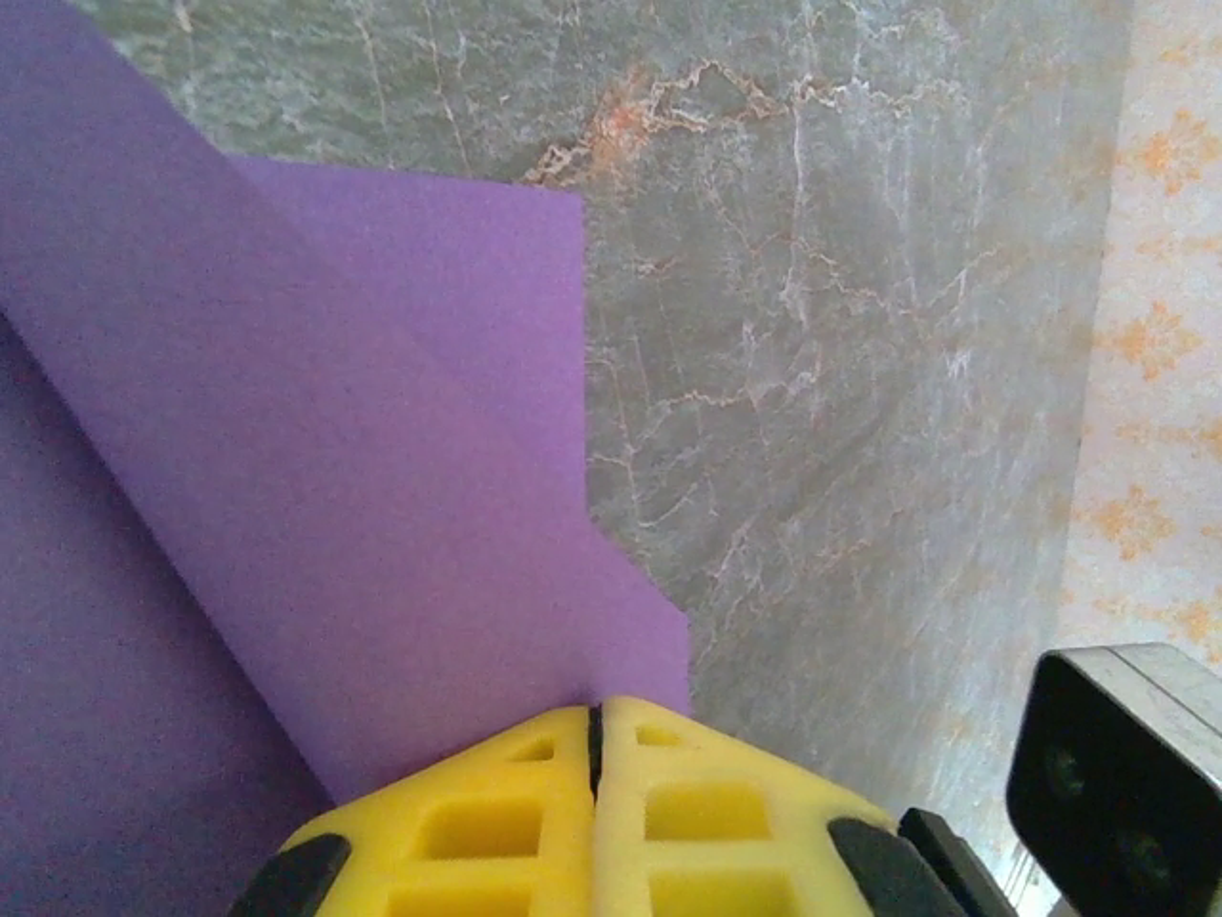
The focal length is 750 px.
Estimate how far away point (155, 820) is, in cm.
6.9
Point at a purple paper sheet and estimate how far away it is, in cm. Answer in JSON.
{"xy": [396, 572], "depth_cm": 7.5}
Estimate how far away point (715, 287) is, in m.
0.141
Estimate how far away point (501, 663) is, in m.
0.083
